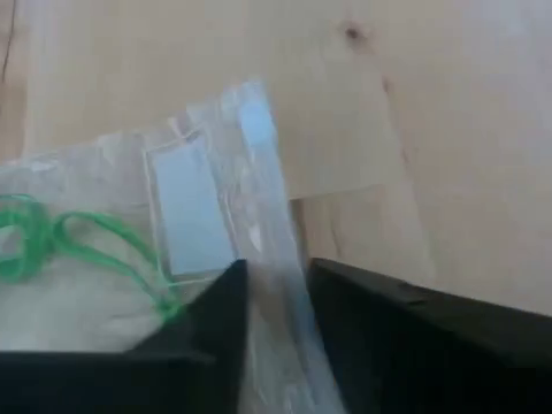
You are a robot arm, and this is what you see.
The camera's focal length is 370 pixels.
Input: What distance is there between point (537,161) and point (437,77) (millimeters)? Reply in plain English.
Output: Close to 39 millimeters.
Input: What distance is point (140,107) from the camera at (millimeters)? Reply in plain English.
Output: Close to 132 millimeters.
Input: Camera-to-point (114,240) range (millimeters)? Reply in plain English.
Output: The depth is 116 millimeters.
Input: Give the 3D distance separating point (114,240) and point (499,63). Report lengths in millimeters. Reply in plain English.
Output: 137 millimeters
Input: What is the true 3D distance from point (140,107) to point (131,84) (millimeters)? Reply in plain English.
Output: Close to 11 millimeters.
Input: Is point (537,161) less than 60 millimeters away from where the picture was taken? Write 1 for yes and 0 for no.
Output: 0
Input: From the camera, how far is point (131,84) (millimeters)? Reply in plain English.
Output: The depth is 135 millimeters.
Input: Under 300 millimeters from the camera, point (437,77)? Write 1 for yes and 0 for no.
Output: 1
